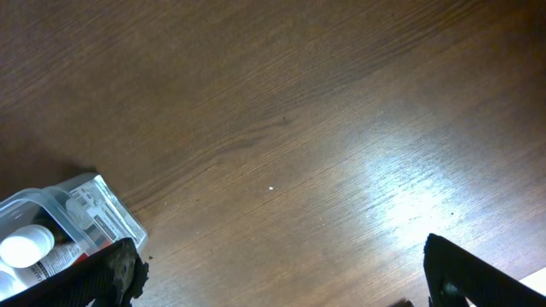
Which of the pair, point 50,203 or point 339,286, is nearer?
point 50,203

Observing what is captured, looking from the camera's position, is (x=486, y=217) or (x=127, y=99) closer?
(x=127, y=99)

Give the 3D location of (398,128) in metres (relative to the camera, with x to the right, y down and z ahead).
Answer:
(0.157, -0.030, 0.338)

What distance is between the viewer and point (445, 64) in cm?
32.4

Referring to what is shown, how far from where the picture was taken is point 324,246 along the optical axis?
370 millimetres

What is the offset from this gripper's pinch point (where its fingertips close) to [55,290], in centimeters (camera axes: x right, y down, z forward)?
(-4.7, -0.5, -3.5)

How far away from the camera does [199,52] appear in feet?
1.00

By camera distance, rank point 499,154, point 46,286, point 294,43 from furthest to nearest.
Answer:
point 499,154 > point 294,43 > point 46,286

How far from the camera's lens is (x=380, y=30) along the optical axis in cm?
31.0

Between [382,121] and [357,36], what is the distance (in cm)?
10.4

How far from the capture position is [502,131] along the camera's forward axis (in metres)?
0.35

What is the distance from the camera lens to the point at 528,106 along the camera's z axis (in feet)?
1.12

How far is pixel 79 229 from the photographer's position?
0.25 metres

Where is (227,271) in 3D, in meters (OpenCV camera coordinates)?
(-0.058, 0.159, 0.370)

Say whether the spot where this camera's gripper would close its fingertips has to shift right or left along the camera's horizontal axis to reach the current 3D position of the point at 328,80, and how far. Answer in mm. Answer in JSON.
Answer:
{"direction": "right", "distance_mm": 67}

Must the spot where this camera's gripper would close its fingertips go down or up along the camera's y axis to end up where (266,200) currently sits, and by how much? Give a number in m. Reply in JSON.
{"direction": "down", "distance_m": 0.026}

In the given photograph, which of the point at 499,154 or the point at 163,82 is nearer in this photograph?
the point at 163,82

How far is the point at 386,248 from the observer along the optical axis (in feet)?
1.24

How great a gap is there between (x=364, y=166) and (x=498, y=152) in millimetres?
177

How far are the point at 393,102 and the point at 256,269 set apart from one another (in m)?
0.28

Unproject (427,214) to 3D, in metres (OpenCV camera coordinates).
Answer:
(0.210, 0.083, 0.368)

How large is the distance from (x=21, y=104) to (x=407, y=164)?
0.46 meters

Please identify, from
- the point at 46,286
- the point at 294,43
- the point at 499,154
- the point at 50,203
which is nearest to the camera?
the point at 46,286

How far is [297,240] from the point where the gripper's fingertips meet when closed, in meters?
0.28

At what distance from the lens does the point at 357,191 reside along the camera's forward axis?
0.35 m

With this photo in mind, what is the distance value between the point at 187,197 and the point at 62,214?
12.9cm

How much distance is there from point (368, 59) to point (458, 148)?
16.6 centimetres
